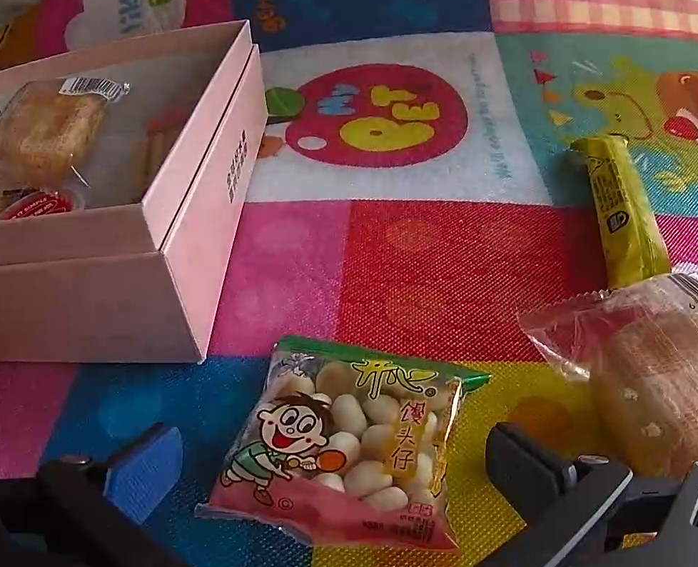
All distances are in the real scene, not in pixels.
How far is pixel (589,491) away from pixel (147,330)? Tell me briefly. It comes to 150 millimeters.
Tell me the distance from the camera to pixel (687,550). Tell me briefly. Approximately 55 millimeters.
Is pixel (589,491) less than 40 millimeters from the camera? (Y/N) N
